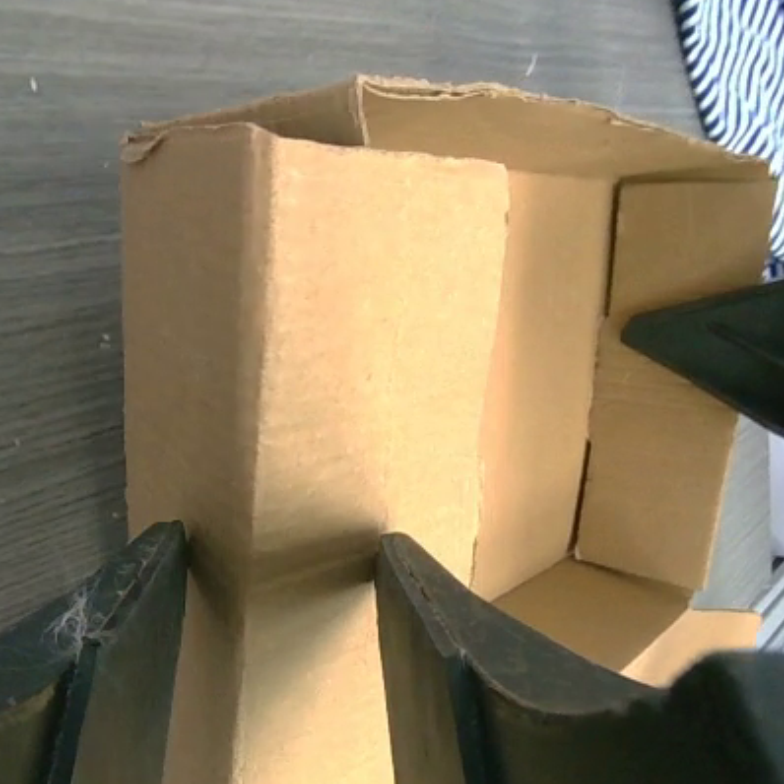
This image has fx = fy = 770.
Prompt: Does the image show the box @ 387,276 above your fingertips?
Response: Yes.

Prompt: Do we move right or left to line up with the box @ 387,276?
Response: Right.

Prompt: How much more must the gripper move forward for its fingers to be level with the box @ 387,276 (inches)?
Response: About 1.1 in.

